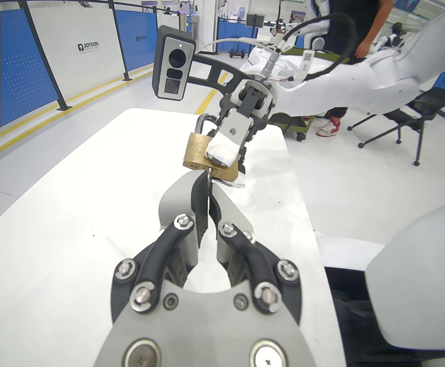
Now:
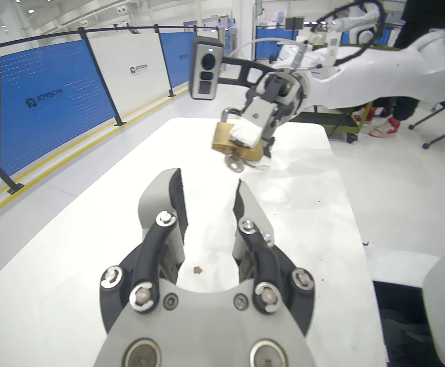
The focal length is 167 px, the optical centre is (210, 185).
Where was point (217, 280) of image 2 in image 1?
hidden
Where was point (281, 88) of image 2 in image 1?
[258, 101]
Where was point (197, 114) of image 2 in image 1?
[156, 103]
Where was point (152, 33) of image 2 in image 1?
[106, 9]
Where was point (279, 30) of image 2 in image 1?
[240, 25]
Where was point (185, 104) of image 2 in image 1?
[142, 91]
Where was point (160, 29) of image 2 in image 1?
[115, 5]
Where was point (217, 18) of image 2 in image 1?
[179, 2]
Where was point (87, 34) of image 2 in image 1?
[28, 2]
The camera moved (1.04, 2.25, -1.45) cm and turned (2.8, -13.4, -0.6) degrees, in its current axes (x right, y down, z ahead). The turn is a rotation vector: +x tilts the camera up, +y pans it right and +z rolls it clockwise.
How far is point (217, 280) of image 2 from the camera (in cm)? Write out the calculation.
In image 1: hidden, so can't triangulate
Depth ≈ 23.4 cm
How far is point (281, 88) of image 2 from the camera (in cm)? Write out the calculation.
In image 1: (258, 101)
Lens distortion: small
With the camera's turn undone = (258, 101) rotated by (-2.8, 13.4, 0.6) degrees = (303, 104)
Shift in x = 303 - 281 = 22 px
Pixels from centre = 303 - 210 = 93 px
Depth = (focal length · move right - pixels from centre · move ahead) / shift = (167 · 1.04 - 93 · (-1.45)) / 22 = (173.68 - (-134.85)) / 22 = 308.53 / 22 = 14.0 cm
